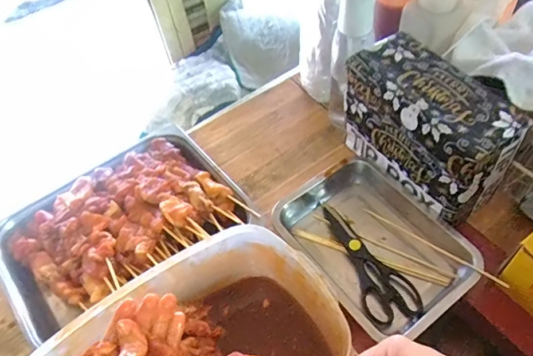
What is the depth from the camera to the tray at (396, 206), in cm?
60.8
